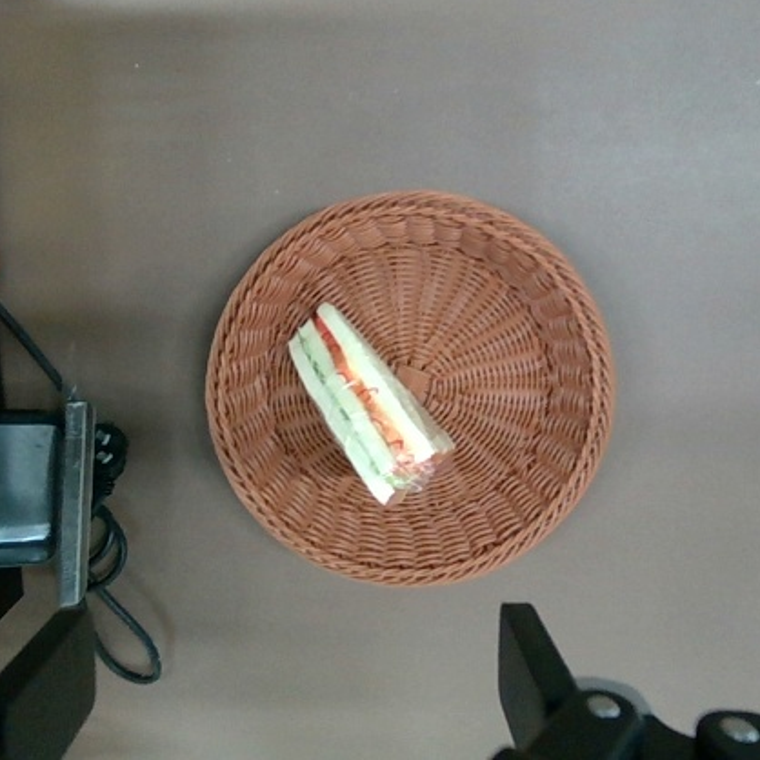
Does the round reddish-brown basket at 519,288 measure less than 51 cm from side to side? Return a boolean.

True

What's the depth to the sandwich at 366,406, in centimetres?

46.6 cm.

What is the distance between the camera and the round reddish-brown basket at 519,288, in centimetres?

53.1 cm.

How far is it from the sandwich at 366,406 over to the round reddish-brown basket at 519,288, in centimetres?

15.3 cm.

